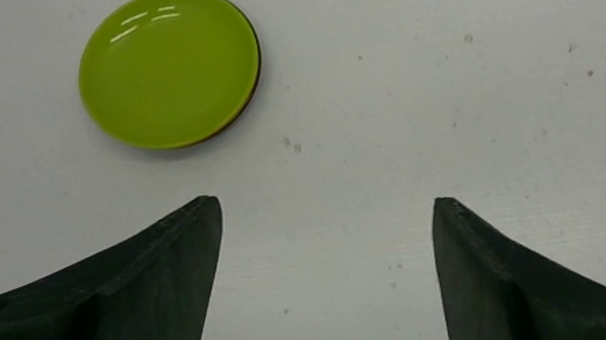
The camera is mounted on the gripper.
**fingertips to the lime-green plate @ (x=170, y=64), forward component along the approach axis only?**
10.5 in

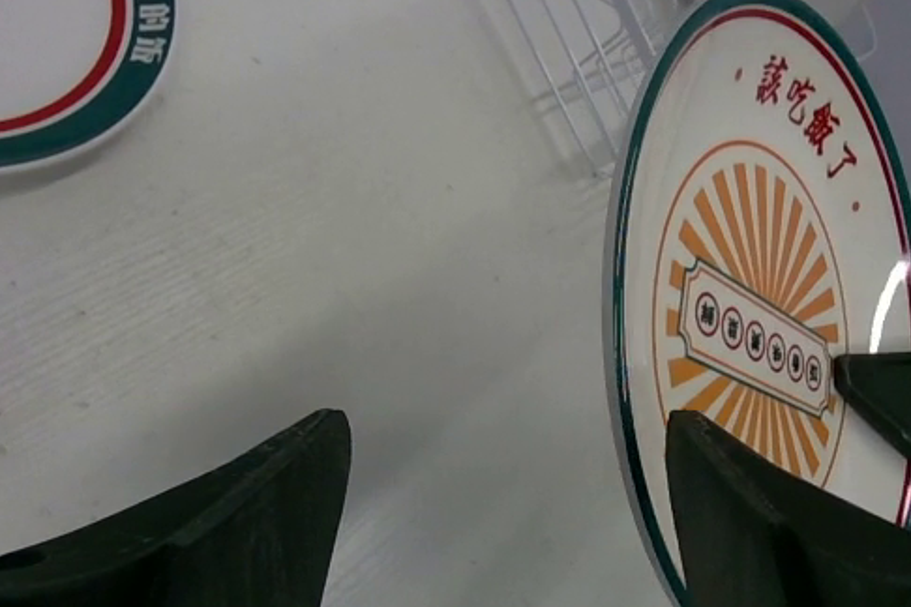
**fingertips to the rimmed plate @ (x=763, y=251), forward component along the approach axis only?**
3.4 in

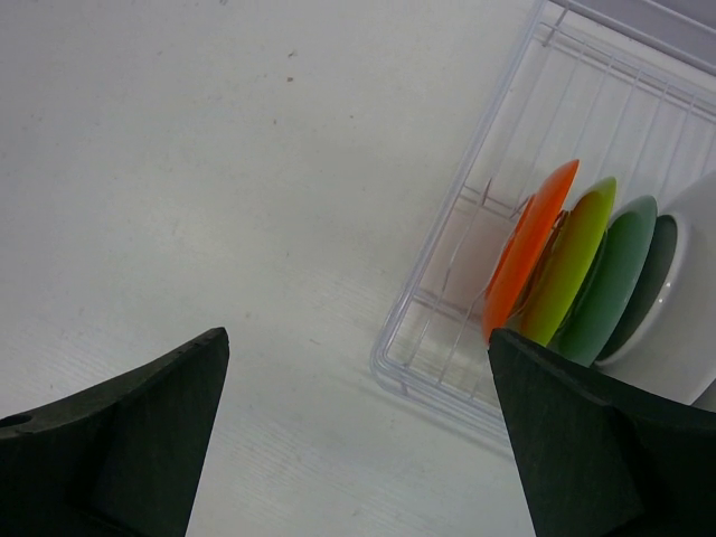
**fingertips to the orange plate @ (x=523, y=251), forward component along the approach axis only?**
4.3 in

